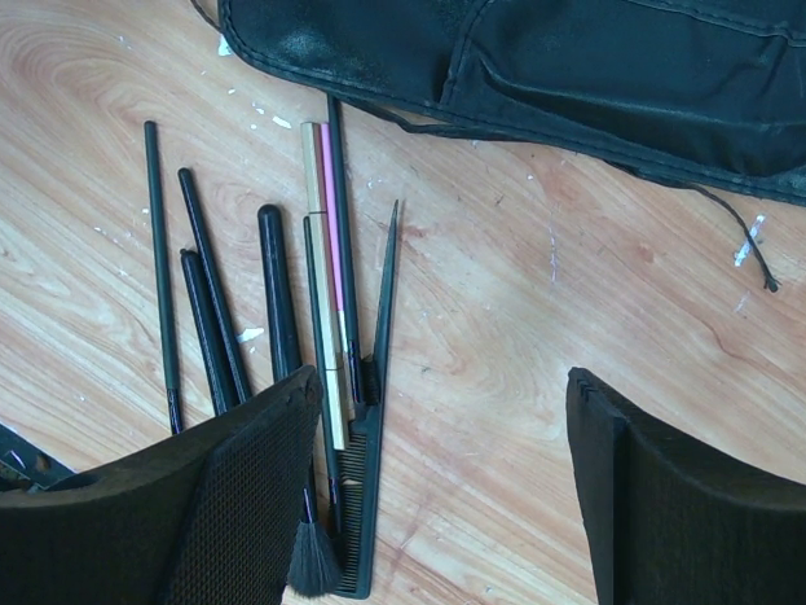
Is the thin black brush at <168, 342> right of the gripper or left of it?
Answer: left
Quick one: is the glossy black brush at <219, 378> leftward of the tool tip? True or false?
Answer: true
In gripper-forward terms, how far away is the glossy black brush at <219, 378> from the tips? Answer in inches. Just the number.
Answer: 2.6
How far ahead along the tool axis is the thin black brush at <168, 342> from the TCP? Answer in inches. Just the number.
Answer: 3.1
